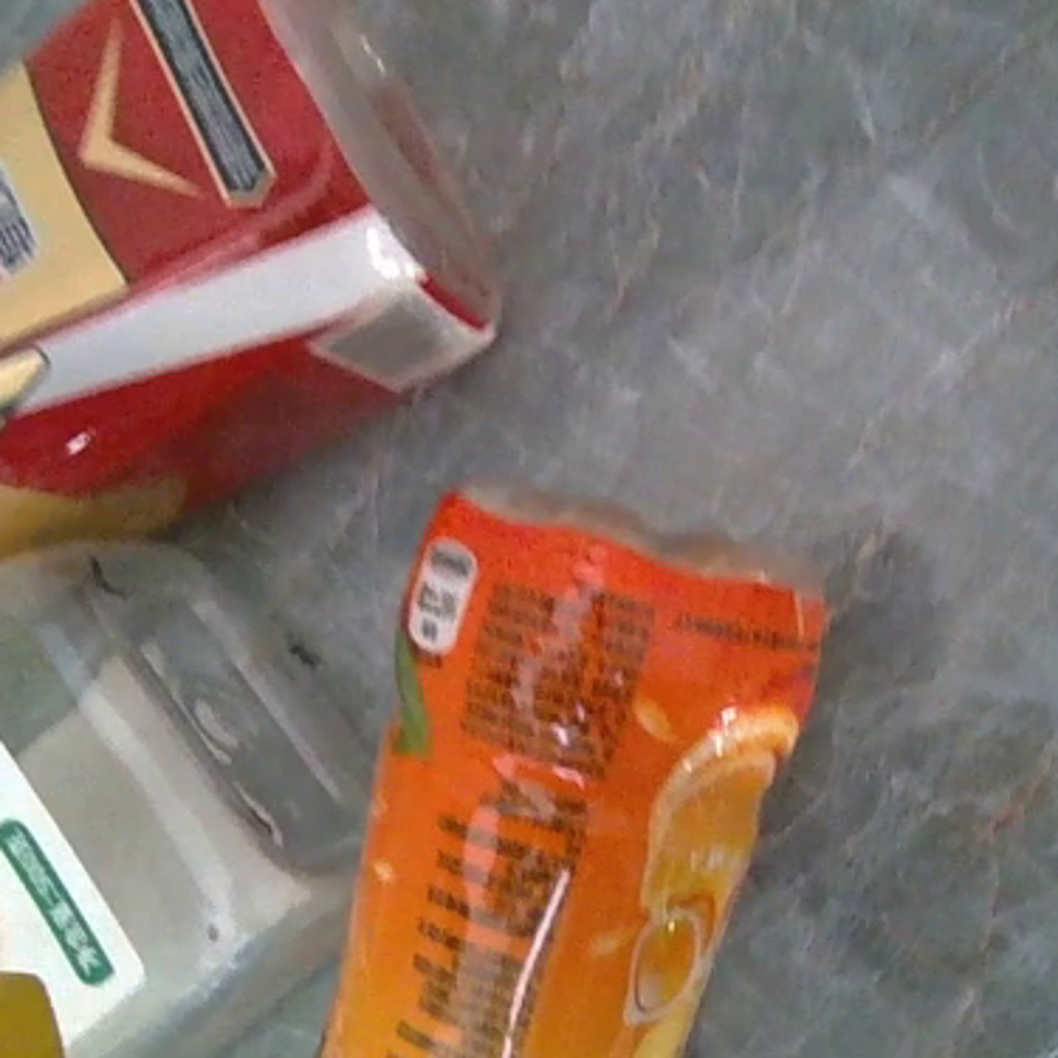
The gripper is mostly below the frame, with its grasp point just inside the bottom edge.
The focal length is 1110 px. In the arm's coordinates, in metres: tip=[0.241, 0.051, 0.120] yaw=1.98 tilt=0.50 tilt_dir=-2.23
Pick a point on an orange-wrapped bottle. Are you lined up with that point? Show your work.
Orange-wrapped bottle: pixel (540, 966)
Spot straight below the gripper: (720, 862)
Offset right in the picture ≈ -0.023 m
Offset up in the picture ≈ -0.012 m
Picture right, in the arm's axes = (cos(yaw), sin(yaw)) = (cos(1.98), sin(1.98)) = (-0.398, 0.917)
Picture up, in the arm's axes = (-sin(yaw), cos(yaw)) = (-0.917, -0.398)
Move = offset right · picture right + offset up · picture up = -0.023 · (-0.398, 0.917) + (-0.012) · (-0.917, -0.398) = (0.020, -0.016) m
New position = tip + move = (0.241, 0.051) + (0.020, -0.016) = (0.261, 0.035) m
Length of the move = √(0.020² + (-0.016)²) = 0.026 m
Lined up (within 0.02 m)? 0.026 ≥ 0.02, so no
